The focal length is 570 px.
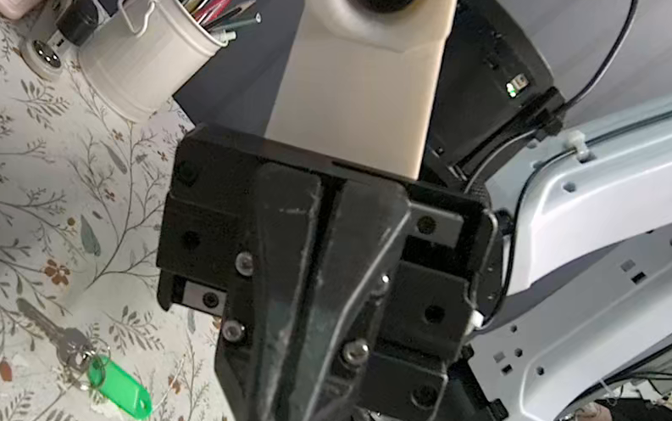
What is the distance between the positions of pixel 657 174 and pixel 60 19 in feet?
1.370

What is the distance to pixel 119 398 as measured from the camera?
0.320 metres

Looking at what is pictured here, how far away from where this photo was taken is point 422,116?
178mm

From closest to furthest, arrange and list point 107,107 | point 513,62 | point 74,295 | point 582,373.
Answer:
point 513,62 → point 74,295 → point 582,373 → point 107,107

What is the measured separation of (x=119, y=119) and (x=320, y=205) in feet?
1.365

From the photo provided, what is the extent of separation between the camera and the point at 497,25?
0.788 feet

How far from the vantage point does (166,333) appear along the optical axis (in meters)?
0.398

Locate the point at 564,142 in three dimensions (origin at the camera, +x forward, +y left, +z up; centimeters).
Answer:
(33.0, -11.8, 3.5)

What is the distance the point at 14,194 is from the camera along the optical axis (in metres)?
0.337

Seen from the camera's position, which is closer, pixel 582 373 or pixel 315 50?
pixel 315 50

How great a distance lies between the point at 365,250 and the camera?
14.9 centimetres

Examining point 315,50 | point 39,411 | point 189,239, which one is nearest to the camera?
point 315,50

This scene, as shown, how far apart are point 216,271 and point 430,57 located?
91mm

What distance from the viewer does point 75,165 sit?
0.413 m

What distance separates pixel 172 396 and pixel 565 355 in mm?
268

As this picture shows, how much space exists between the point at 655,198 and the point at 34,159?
379 millimetres

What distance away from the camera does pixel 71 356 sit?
30.5 centimetres

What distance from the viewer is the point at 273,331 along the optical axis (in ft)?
0.409

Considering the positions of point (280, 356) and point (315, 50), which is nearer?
point (280, 356)

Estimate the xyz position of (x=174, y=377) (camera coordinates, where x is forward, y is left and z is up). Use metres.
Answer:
(0.378, 0.112, -0.105)

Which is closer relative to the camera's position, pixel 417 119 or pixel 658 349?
pixel 417 119

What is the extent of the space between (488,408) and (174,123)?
414 millimetres

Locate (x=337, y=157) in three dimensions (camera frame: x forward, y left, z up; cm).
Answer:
(18.5, 0.1, 1.6)
